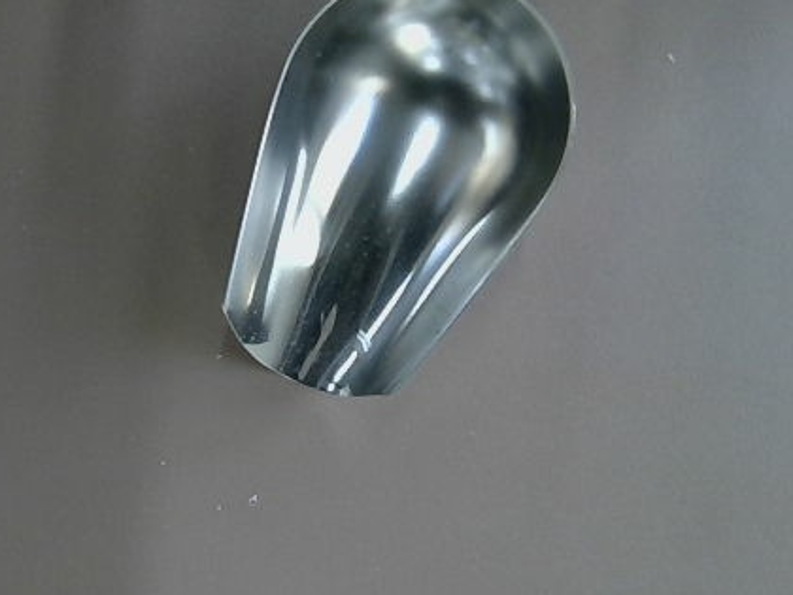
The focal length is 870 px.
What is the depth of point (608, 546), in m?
0.331
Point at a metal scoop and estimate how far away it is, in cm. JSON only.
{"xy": [403, 172], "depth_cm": 30.4}
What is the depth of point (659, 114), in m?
0.329
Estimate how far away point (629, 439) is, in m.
0.331
